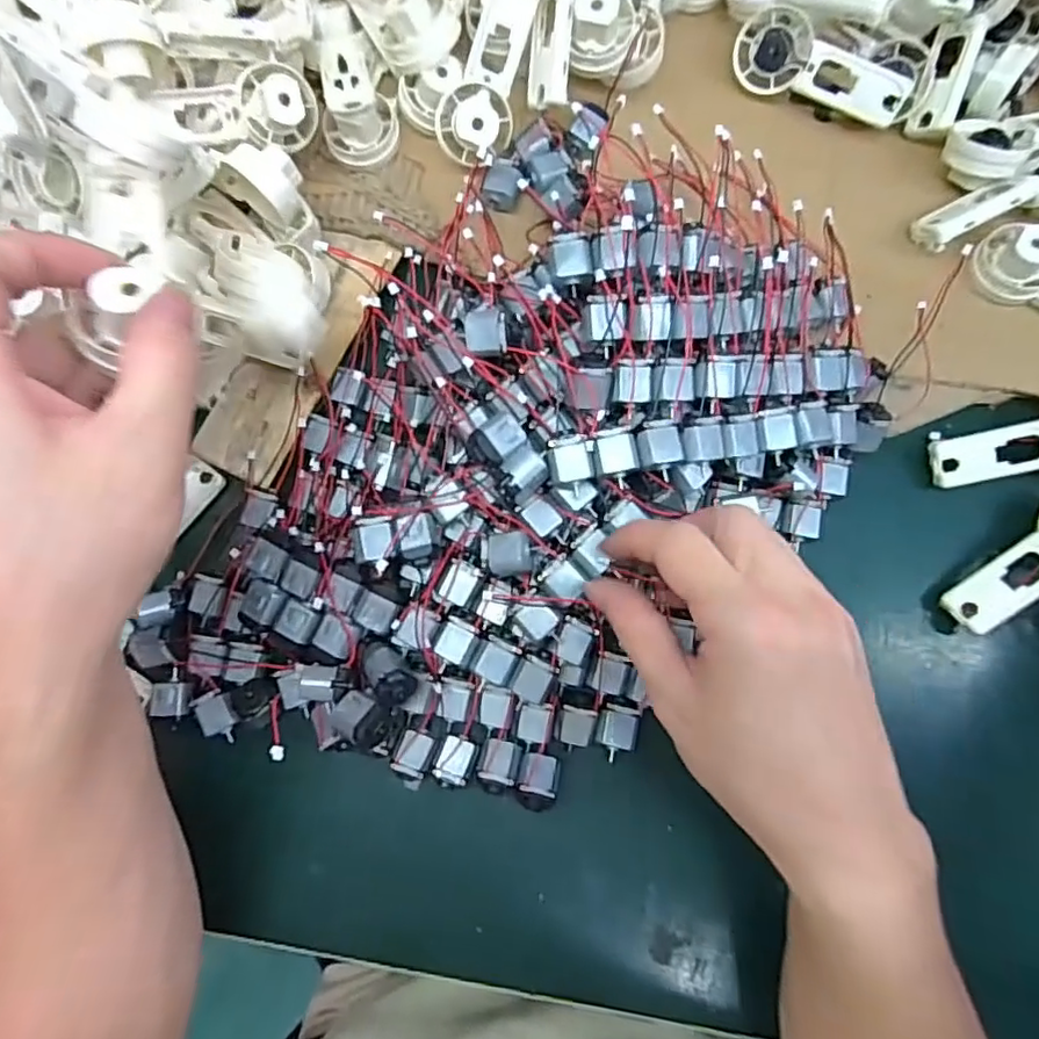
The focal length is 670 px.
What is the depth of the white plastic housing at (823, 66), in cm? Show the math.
Endpoints: (734, 41), (914, 91)
True size ~ 10.2 cm
Size in the image = sqrt((914 - 734)**2 + (91 - 41)**2) = 187 px
Distance from the camera = focal length * true size / size in the image = 670 * 10.2 / 187 = 36.5 cm
